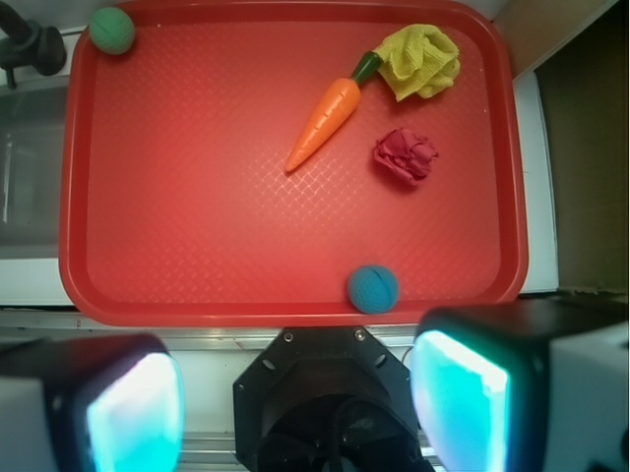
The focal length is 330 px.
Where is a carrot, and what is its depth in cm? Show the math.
Position in the image: (325, 122)
Endpoints: (285, 166), (378, 55)
Apparent span = sqrt((378 - 285)^2 + (166 - 55)^2) = 145 px
Real span: about 12.9 cm
Distance from the camera = focal length * real span / apparent span = 330 * 12.9 / 145 = 29.4 cm
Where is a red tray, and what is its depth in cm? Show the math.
Position in the image: (198, 296)
Endpoints: (64, 163), (519, 163)
Apparent span = 519 - 64 = 455 px
Real span: about 41.1 cm
Distance from the camera = focal length * real span / apparent span = 330 * 41.1 / 455 = 29.8 cm
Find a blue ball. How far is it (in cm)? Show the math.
Position in the image: (373, 287)
Endpoints: (347, 290), (398, 290)
Apparent span = 398 - 347 = 51 px
Real span: about 4.0 cm
Distance from the camera = focal length * real span / apparent span = 330 * 4.0 / 51 = 25.9 cm
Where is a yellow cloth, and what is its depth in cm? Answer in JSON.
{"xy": [422, 61], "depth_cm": 26.1}
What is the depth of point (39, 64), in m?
0.288
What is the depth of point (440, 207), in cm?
29.4
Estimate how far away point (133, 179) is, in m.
0.291
